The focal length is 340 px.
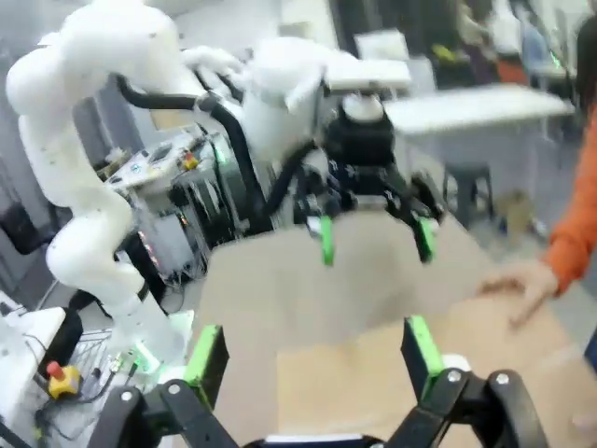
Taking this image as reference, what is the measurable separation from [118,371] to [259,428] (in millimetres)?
425

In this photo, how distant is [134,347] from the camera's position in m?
0.659

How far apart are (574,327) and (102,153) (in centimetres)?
535.5

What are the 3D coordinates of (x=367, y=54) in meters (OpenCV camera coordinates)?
(0.830, -2.175, 3.667)

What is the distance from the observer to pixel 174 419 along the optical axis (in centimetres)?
8.9

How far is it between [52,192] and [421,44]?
18.383 ft

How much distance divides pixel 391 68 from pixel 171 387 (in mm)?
307

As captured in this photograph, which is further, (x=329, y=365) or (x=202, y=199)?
(x=202, y=199)

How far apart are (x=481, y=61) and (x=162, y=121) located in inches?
171.49

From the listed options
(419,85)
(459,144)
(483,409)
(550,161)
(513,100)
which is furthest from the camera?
(419,85)

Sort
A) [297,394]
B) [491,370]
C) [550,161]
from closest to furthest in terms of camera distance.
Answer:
[491,370] → [297,394] → [550,161]

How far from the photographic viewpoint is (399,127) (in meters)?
1.364

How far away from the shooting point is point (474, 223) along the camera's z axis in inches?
85.61

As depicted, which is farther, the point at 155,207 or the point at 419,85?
the point at 419,85

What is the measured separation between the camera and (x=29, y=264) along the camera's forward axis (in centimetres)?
273.6

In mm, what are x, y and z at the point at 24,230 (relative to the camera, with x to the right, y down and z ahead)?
(-2111, -23, 1978)

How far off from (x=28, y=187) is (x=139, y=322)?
325.7cm

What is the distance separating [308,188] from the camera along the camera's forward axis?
1.059 ft

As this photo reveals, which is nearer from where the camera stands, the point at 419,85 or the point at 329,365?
the point at 329,365

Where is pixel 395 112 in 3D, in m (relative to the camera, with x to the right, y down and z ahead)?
(0.490, -0.614, 1.599)

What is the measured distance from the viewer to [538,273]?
35.4cm

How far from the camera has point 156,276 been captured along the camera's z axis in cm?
211.9

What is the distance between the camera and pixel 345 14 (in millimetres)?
4264
